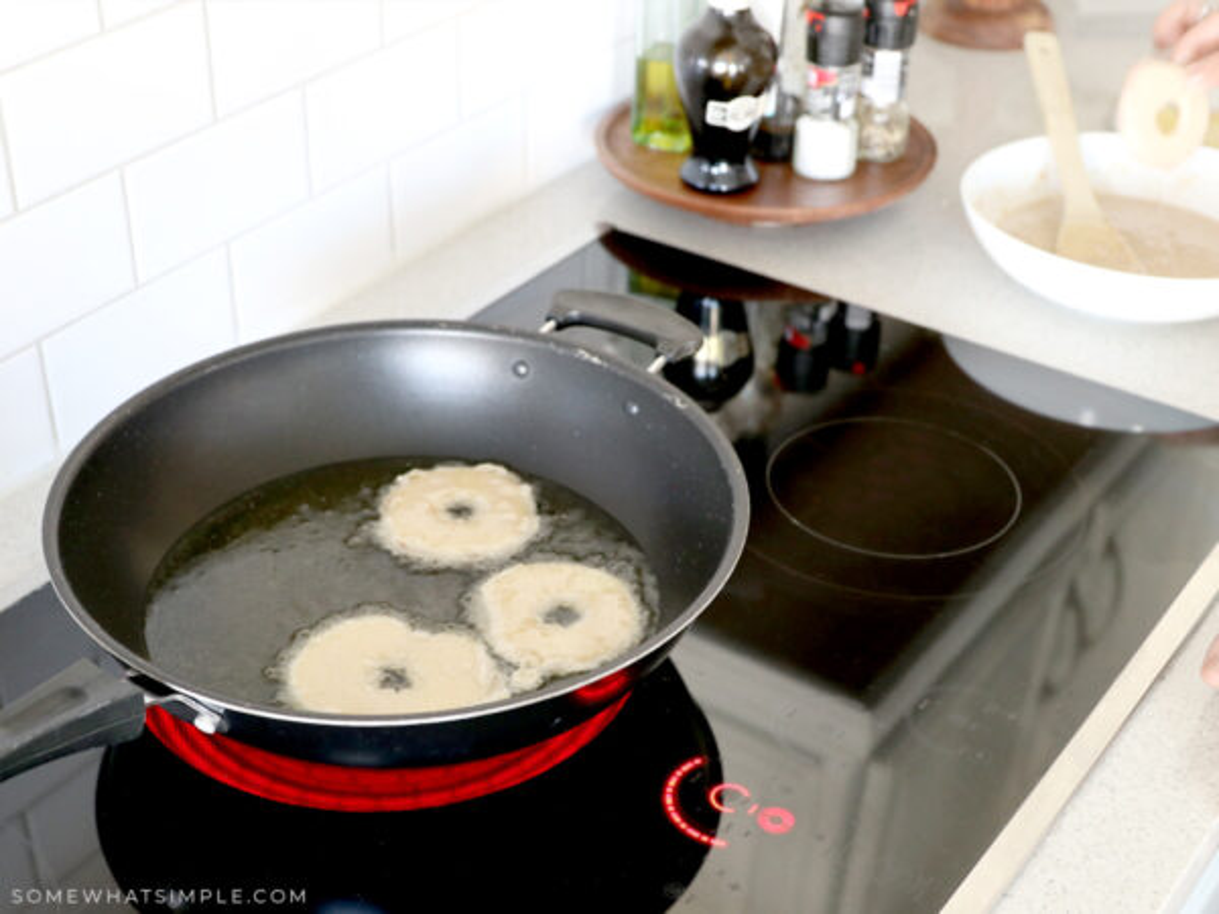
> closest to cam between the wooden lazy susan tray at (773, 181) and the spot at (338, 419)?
The spot at (338, 419) is closer to the camera.
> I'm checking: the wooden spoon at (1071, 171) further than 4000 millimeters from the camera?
No.
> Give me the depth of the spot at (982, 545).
Roughly 154.6 centimeters from the viewpoint.
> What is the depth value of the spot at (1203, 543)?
Roughly 154.4 centimeters from the viewpoint.
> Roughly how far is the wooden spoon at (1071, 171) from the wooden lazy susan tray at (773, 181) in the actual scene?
roughly 22.0 centimeters
